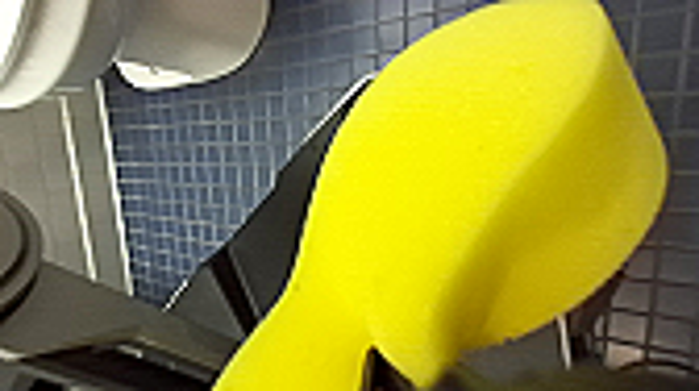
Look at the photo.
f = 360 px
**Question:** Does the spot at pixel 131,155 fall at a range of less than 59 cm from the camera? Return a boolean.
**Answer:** False

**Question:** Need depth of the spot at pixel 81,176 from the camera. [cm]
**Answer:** Approximately 108.6 cm.

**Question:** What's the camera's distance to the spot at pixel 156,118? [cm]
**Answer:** Approximately 100.5 cm.

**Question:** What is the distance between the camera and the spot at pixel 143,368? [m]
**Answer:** Approximately 0.313 m.

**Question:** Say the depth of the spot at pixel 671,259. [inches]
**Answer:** Approximately 19.9 in.

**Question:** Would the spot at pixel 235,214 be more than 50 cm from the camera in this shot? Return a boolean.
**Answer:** True

